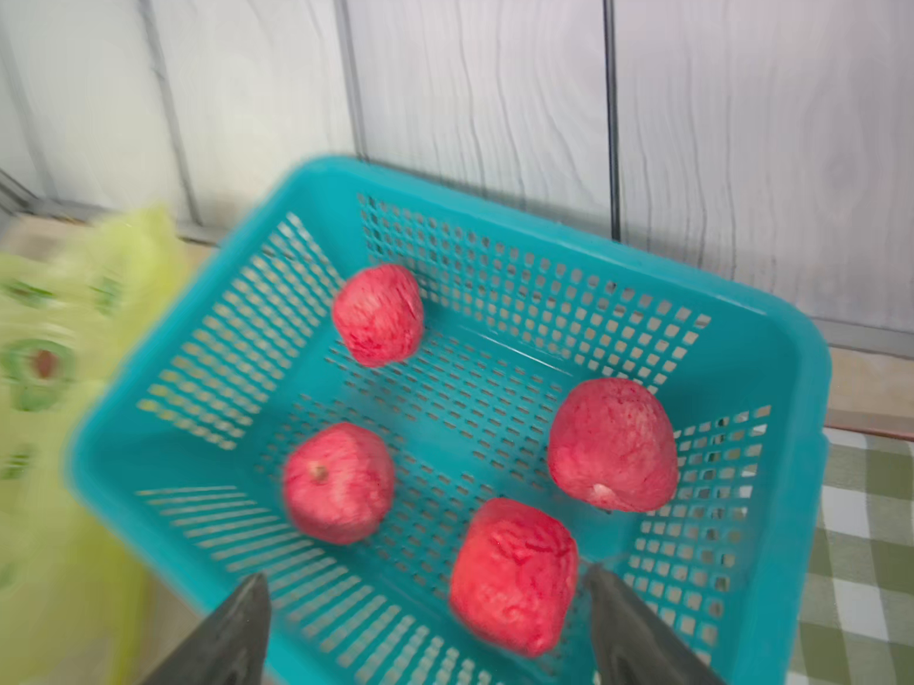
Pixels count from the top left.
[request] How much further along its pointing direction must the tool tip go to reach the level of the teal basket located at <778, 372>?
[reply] Something like 0.118 metres.
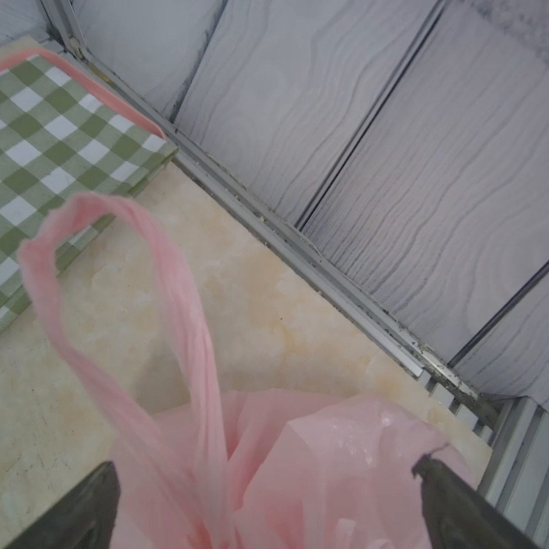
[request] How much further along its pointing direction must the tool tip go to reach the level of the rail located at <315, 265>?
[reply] Something like 0.249 metres.
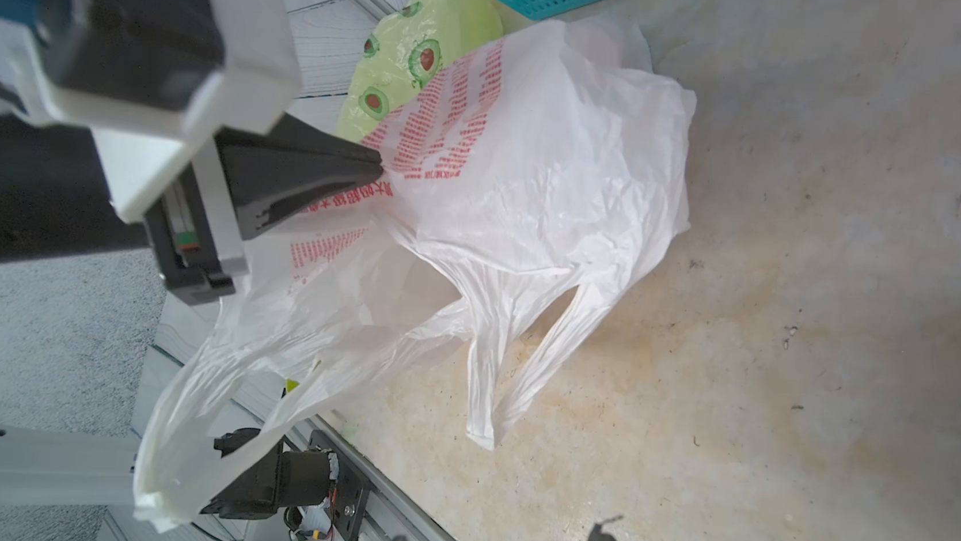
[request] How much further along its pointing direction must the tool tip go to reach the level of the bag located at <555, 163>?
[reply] Something like 0.101 metres.
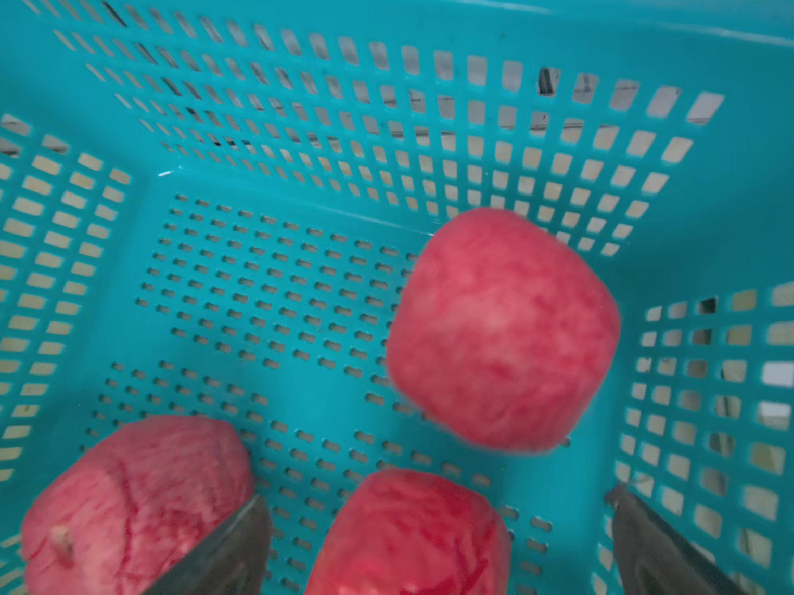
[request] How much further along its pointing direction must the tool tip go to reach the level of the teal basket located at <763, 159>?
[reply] Something like 0.047 metres.
